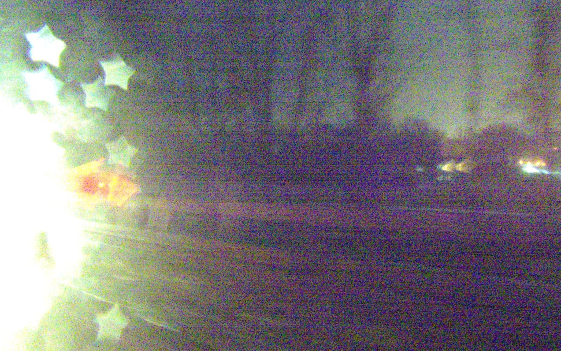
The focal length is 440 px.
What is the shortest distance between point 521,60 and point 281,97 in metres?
14.3

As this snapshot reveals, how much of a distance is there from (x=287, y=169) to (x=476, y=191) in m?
8.87

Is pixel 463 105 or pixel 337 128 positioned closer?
pixel 463 105

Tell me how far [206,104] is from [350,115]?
11926mm

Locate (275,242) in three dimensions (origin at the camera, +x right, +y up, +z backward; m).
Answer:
(-0.22, -2.53, -17.07)

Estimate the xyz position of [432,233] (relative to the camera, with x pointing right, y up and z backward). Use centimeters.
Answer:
(1126, -420, -3377)

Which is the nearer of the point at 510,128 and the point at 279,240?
the point at 279,240

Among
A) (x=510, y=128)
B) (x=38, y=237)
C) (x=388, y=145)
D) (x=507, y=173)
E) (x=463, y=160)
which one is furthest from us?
(x=507, y=173)

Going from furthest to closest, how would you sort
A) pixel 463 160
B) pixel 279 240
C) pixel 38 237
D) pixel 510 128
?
pixel 510 128 > pixel 279 240 > pixel 463 160 > pixel 38 237

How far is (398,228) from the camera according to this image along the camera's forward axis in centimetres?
3421

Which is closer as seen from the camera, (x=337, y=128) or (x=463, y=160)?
(x=463, y=160)

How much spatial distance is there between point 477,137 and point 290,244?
838 cm

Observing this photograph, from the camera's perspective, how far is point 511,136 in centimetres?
2401

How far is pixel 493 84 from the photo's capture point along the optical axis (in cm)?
993

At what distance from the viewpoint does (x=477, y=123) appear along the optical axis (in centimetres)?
1739

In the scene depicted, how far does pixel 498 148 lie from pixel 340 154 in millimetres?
8421

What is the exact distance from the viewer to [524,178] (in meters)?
9.05

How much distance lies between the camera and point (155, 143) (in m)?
18.4

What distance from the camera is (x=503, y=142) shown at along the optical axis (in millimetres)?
25607

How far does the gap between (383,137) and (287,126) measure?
15.2m

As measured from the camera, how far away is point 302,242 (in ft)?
71.8

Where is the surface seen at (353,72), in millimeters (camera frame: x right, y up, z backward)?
(2512, 3473, -15421)

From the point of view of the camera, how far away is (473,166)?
17.2m
